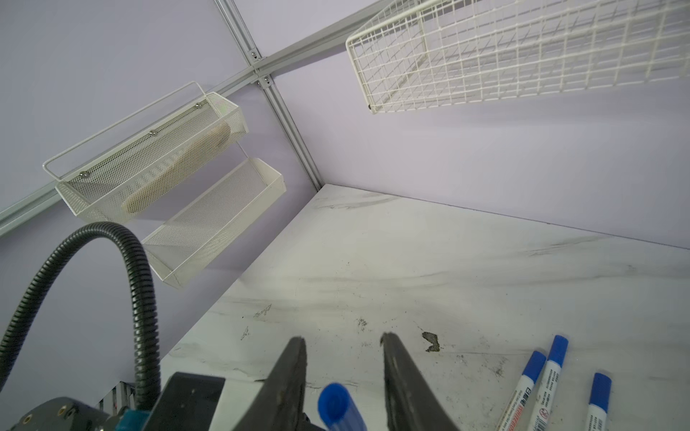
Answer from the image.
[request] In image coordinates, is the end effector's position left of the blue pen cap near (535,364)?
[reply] yep
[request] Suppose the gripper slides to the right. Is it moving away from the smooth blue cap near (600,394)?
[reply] nope
